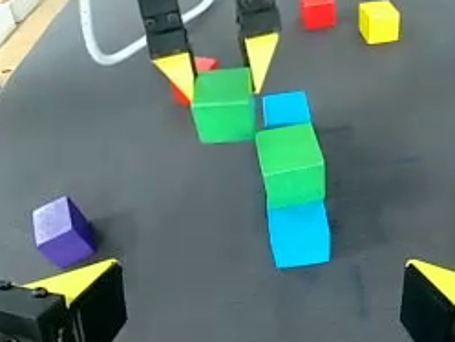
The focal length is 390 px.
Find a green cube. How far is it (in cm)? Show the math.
Pixel: (291, 158)
Endpoints: (284, 126), (300, 203)
Size in pixels = √((300 − 284)² + (203 − 126)²) = 79 px
Real size ≈ 4.0 cm
Depth = focal length × real size / size in pixels = 390 × 4.0 / 79 = 19.7 cm
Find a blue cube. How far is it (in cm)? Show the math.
Pixel: (298, 227)
Endpoints: (272, 239), (329, 231)
Size in pixels = √((329 − 272)² + (239 − 231)²) = 58 px
Real size ≈ 2.9 cm
Depth = focal length × real size / size in pixels = 390 × 2.9 / 58 = 19.5 cm
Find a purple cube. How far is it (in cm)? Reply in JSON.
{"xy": [64, 236], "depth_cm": 20.2}
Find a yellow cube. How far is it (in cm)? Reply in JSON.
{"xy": [377, 15], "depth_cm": 33.3}
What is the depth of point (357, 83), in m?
0.31
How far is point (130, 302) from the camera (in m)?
0.20
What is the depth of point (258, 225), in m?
0.23
